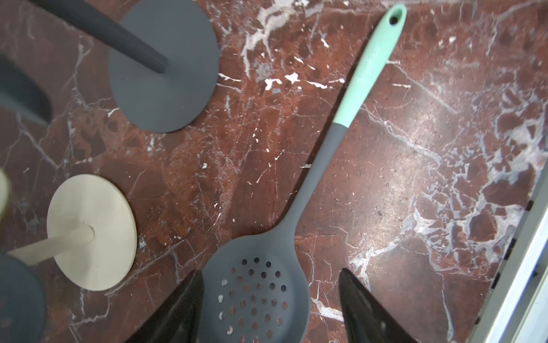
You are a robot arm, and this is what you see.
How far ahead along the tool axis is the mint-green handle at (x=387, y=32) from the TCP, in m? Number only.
0.134
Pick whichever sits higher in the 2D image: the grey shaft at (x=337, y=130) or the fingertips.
the grey shaft at (x=337, y=130)
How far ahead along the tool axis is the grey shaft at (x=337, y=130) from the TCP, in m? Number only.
0.107
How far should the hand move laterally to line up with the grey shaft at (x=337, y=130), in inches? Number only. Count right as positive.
2.3
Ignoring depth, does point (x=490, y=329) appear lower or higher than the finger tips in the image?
lower
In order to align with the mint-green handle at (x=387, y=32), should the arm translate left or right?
right
